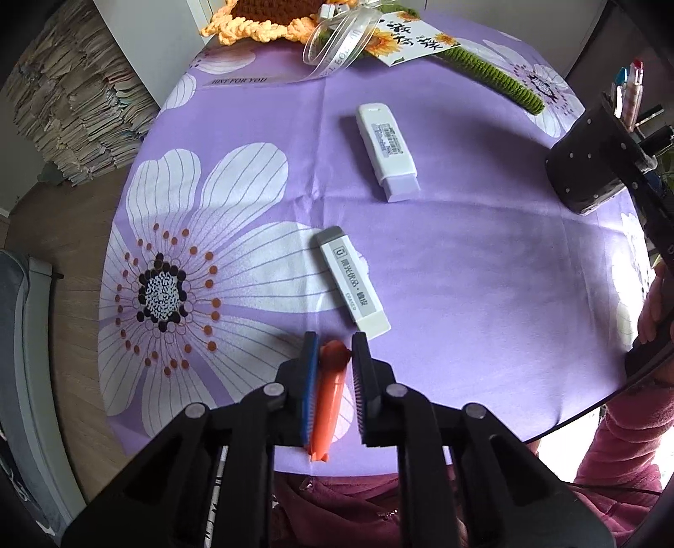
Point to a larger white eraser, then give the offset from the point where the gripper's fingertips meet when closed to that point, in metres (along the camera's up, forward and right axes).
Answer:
(388, 152), offset (0.109, 0.012, 0.030)

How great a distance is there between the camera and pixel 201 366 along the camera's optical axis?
132 mm

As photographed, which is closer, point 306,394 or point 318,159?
point 306,394

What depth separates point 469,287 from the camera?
0.455 feet

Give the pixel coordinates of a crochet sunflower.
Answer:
(269,16)

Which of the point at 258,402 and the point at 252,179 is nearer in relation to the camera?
the point at 258,402

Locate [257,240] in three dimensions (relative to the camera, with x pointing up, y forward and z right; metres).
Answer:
(0.021, 0.148, -0.048)

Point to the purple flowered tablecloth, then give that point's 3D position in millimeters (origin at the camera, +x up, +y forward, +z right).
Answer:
(484, 295), at (-12, 137, 87)

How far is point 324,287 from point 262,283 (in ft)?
0.116

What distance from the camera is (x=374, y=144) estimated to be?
0.143 m

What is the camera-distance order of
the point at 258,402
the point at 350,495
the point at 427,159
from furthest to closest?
the point at 427,159 → the point at 350,495 → the point at 258,402

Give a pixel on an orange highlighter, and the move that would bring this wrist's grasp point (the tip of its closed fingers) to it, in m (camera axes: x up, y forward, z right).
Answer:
(331, 387), offset (-0.019, -0.013, -0.003)

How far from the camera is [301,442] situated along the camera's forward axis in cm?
6.2

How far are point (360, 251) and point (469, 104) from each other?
0.597 ft

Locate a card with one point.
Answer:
(416, 40)

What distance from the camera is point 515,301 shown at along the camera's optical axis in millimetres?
135

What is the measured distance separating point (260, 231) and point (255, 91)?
14.9 cm

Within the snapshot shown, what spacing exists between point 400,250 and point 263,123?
143mm

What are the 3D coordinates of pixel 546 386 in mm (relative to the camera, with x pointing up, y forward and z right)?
(-76, 121, 142)

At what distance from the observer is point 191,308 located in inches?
5.52

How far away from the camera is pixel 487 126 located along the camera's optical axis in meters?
0.169

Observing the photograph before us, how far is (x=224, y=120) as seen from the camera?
0.175m
